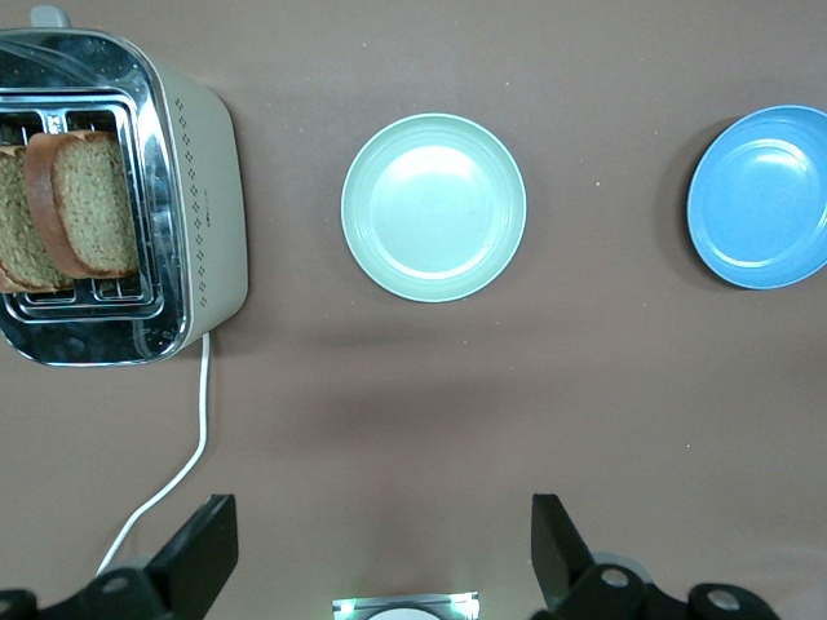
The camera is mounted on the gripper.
Which side of centre would the bread slice near 75,177 appear on in a copy of this photo wrongly mirrored left-to-right once, left or right? Answer: right
Which edge of the image, left or right, is the gripper closer to than the toaster near 67,78 is? Answer: right
If paint floods the photo upward from the bottom, does the toaster near 67,78 stay clear of it longer than the bread slice near 75,177? Answer: yes
